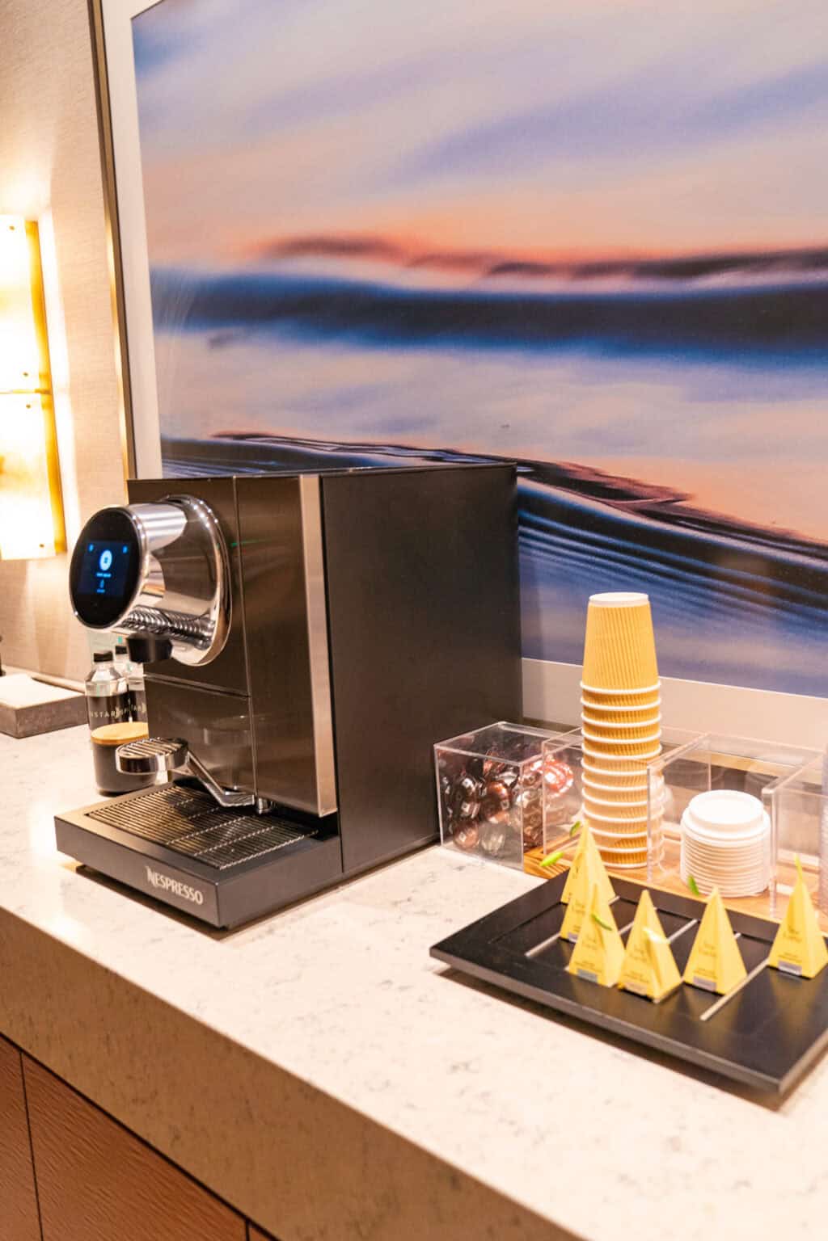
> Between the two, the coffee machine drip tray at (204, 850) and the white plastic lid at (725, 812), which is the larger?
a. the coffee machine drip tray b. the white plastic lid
a
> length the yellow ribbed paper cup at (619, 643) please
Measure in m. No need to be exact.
0.1m
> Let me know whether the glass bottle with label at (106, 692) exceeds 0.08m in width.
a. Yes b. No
b
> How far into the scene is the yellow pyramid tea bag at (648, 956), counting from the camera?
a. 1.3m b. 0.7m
a
